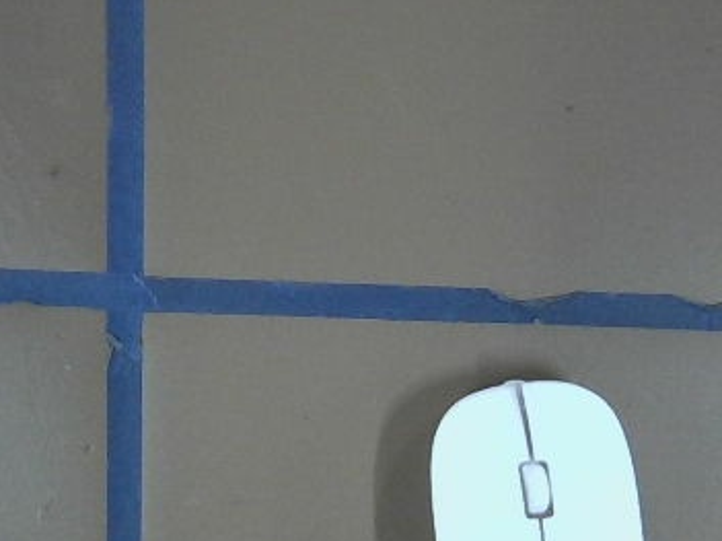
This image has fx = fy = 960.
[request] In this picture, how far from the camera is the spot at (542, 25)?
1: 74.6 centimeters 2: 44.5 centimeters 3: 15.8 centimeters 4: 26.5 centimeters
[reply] 4: 26.5 centimeters
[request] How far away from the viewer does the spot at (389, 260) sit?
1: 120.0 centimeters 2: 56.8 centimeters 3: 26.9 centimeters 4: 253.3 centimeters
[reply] 3: 26.9 centimeters
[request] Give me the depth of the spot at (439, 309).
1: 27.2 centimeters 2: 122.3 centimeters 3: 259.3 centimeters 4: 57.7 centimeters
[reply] 1: 27.2 centimeters
